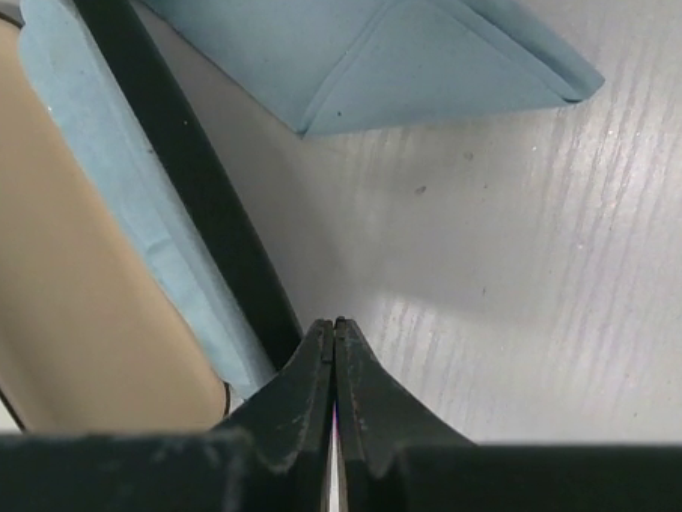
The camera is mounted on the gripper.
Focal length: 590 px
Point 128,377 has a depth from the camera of 8.3in.
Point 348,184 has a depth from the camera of 7.0in.
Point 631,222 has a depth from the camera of 6.4in.
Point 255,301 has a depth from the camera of 6.0in.
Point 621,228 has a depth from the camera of 6.4in.
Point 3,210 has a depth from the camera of 7.9in.
